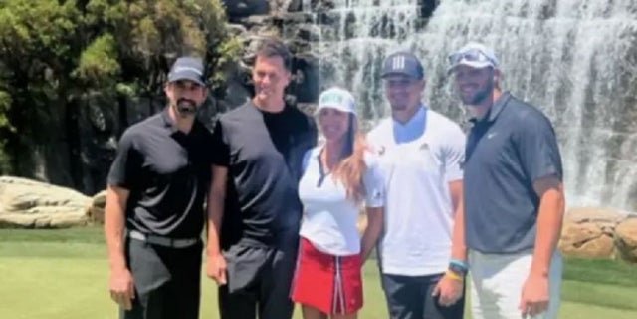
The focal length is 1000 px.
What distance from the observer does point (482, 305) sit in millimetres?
4449

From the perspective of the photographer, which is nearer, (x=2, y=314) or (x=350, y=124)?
(x=350, y=124)

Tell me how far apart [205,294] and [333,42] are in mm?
20434

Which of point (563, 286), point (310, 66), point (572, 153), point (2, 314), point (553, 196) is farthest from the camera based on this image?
point (310, 66)

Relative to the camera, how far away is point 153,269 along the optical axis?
479 cm

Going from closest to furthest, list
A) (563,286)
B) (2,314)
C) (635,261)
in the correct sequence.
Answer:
(2,314) < (563,286) < (635,261)

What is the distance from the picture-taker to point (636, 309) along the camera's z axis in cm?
777

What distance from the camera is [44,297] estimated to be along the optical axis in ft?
23.3

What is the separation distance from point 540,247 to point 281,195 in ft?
4.32

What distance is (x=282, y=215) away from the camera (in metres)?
4.86

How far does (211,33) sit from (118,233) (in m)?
22.6

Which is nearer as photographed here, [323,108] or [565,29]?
[323,108]

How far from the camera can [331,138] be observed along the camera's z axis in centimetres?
471

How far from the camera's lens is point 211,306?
699 centimetres

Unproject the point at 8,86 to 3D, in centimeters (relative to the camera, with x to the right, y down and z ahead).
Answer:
(-777, -183, 2495)

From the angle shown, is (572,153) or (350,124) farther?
(572,153)

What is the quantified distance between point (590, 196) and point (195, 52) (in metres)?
10.5

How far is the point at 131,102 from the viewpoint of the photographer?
2727cm

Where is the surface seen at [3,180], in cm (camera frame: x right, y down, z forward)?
(-529, 36, 1670)

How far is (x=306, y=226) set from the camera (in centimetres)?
477

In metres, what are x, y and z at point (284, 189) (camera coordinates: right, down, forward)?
(-0.17, 0.15, 4.82)

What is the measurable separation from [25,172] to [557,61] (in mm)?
13491

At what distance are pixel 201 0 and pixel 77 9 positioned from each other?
3.34 meters
